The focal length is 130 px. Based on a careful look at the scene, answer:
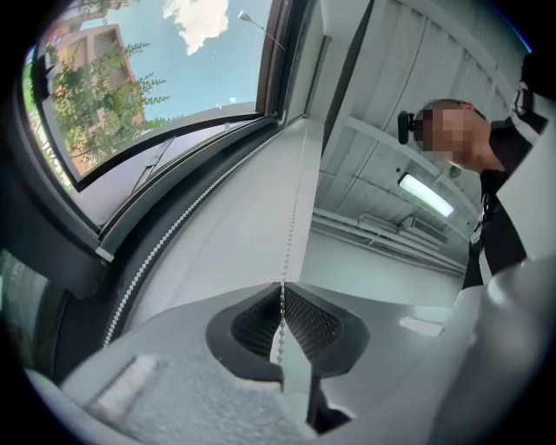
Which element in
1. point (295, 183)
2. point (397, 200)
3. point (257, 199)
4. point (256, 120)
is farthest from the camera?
point (397, 200)

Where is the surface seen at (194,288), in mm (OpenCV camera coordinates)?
(-123, 98, 161)

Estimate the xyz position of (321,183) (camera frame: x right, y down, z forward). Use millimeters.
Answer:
(623, -540, 1799)

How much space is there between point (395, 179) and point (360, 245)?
3.810 feet

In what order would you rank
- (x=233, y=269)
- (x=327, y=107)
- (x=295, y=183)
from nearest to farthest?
(x=233, y=269) < (x=295, y=183) < (x=327, y=107)

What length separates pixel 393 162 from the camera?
4.018 ft

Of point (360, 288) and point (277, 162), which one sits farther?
point (360, 288)

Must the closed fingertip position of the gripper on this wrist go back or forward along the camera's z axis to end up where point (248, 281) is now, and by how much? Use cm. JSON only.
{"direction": "forward", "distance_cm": 7.1}

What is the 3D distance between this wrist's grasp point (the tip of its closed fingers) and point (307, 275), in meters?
1.725

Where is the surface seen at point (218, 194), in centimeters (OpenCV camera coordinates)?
(-13.4, -6.1, 27.5)

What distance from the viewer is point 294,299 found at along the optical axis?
8.8 cm

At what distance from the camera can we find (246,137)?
38.8cm

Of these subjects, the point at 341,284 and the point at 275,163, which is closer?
the point at 275,163

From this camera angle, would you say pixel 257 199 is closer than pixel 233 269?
No

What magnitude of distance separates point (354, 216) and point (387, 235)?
24.34 inches

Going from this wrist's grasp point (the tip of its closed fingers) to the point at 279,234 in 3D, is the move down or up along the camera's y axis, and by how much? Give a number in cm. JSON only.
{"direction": "up", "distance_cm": 3.0}

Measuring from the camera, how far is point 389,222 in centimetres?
184.1

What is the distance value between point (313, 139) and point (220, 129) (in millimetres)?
443

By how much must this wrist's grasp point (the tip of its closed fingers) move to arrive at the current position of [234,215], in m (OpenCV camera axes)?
(-0.093, -0.064, 0.138)

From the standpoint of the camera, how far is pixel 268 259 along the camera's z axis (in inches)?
8.12

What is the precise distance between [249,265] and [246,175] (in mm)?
236

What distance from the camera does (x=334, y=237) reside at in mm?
2089

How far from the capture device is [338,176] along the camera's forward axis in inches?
64.07

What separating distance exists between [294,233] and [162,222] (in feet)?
0.759

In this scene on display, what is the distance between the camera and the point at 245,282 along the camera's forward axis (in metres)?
0.180

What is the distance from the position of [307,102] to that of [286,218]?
118.7 centimetres

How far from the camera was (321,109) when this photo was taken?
93.6 centimetres
